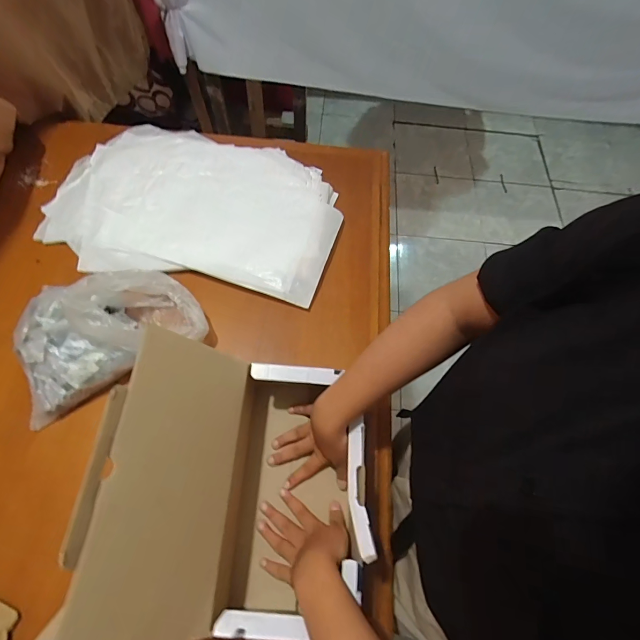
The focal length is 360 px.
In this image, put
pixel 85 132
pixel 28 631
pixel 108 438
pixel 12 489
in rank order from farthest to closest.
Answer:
pixel 85 132 → pixel 12 489 → pixel 28 631 → pixel 108 438

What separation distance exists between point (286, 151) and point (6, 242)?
55.2 cm

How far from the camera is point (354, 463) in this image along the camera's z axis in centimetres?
43.4

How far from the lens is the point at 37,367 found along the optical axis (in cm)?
51.2

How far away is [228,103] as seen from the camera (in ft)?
4.887

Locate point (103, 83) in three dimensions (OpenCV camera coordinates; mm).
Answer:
(-565, -615, 946)

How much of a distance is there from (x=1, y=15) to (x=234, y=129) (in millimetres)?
986

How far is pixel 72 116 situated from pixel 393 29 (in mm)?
763

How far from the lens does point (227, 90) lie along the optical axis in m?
1.444

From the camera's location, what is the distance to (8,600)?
17.11 inches

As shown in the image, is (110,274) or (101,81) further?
(101,81)

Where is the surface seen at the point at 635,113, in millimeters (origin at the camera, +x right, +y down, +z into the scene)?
(971, -635, 1118)

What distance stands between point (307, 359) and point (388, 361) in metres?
0.214

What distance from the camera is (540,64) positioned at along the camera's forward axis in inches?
38.02

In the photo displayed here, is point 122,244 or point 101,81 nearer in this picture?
point 122,244

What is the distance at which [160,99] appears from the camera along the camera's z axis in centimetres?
164.1

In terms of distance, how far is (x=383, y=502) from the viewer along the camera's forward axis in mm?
515

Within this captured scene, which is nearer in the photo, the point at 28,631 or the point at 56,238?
the point at 28,631

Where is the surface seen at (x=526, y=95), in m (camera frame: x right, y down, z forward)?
(0.608, -0.660, 1.068)

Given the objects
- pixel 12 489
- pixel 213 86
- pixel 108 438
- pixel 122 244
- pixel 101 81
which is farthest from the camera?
pixel 213 86

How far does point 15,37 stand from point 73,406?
728 mm

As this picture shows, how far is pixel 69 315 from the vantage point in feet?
1.607

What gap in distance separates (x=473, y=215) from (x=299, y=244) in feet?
4.717
